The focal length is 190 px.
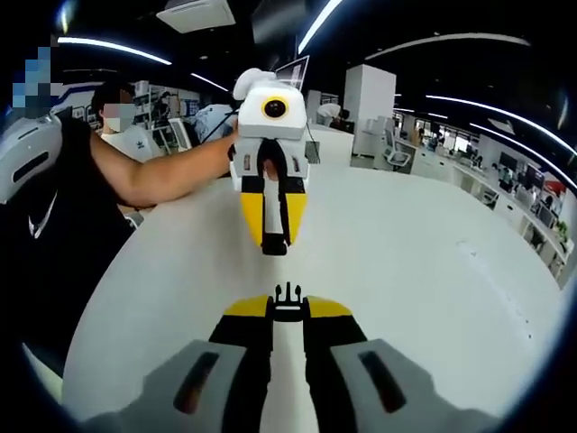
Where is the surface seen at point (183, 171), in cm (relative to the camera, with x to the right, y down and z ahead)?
(-18.9, -8.2, 30.6)

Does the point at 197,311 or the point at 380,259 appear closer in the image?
the point at 197,311

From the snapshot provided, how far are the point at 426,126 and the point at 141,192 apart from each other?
234.15 inches

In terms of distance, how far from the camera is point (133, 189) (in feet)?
0.943

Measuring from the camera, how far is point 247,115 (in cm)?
18.7

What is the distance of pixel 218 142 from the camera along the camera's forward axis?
0.309 m

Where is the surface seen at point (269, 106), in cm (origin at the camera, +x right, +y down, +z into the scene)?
(-2.0, -11.8, 18.2)

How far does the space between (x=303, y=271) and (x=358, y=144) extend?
4743mm

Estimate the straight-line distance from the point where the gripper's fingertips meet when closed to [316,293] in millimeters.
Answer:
63

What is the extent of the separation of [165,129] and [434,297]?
5611 mm

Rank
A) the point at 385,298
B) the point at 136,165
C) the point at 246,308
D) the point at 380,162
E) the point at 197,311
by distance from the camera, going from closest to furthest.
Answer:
the point at 246,308, the point at 197,311, the point at 385,298, the point at 136,165, the point at 380,162

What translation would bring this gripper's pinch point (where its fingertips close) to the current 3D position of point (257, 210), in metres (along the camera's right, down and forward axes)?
(-0.038, -0.061, 0.041)

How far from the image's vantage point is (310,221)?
30.3 cm

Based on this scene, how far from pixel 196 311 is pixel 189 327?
1.9 cm

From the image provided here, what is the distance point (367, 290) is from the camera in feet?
0.611

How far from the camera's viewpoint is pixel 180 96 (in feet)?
14.358

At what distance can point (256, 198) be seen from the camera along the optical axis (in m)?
0.175

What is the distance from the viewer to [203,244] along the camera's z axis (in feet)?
0.773

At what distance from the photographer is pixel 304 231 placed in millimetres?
279

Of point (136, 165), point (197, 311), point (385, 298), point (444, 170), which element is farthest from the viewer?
point (444, 170)

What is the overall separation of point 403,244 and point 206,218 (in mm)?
316

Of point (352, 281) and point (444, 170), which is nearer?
point (352, 281)

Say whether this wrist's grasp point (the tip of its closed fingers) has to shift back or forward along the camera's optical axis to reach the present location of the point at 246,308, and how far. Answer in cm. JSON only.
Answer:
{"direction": "back", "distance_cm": 3.3}

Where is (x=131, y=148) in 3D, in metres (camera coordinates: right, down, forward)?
(-0.762, -0.334, 0.657)

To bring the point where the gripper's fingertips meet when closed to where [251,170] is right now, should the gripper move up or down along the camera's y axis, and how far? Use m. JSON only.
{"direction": "up", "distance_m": 0.104}

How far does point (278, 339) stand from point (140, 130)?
111.1 centimetres

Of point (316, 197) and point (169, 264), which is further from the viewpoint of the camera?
point (316, 197)
